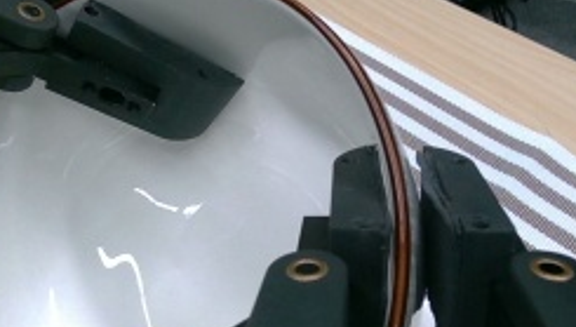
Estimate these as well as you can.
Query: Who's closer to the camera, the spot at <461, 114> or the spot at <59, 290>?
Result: the spot at <59, 290>
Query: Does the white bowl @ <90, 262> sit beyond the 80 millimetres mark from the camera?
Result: yes
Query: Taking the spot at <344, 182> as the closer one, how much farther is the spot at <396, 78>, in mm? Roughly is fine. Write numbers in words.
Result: two hundred sixty-eight millimetres
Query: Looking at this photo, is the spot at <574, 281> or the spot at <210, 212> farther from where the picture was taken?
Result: the spot at <210, 212>
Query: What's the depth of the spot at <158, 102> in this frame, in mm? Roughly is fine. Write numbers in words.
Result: one hundred nine millimetres
